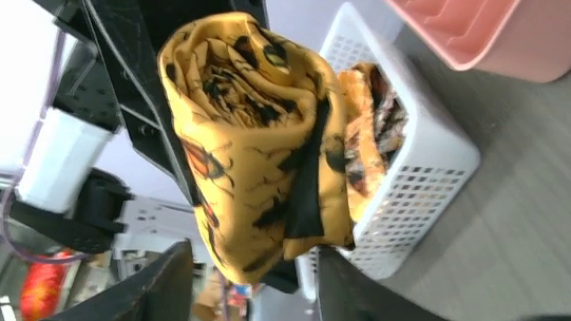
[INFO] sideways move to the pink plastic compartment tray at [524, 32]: Right: 18.7 centimeters
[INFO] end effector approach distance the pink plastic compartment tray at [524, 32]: 19.4 centimeters
